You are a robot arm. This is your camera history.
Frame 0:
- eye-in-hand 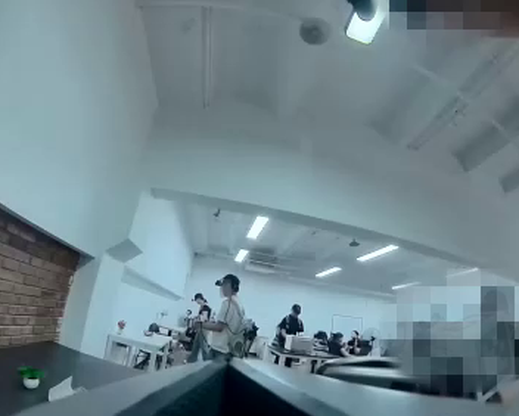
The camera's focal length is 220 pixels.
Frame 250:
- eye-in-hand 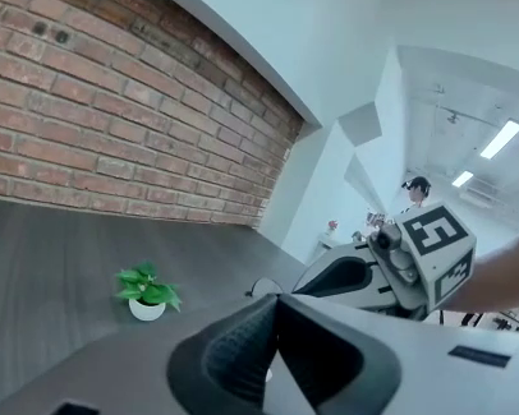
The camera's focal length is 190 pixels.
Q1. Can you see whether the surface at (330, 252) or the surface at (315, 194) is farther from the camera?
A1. the surface at (315, 194)

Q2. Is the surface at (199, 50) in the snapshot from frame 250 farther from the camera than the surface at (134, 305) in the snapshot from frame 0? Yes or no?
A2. no

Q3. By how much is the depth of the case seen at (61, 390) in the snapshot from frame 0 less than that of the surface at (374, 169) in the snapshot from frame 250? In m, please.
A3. 1.5 meters

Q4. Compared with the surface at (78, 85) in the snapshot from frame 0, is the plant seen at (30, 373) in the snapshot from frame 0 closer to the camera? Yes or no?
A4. yes

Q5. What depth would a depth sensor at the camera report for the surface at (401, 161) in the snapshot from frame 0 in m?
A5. 2.5 meters

